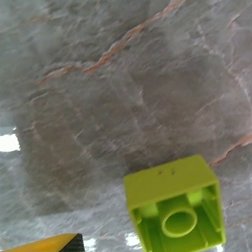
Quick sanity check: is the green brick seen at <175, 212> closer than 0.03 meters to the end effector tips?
Yes.
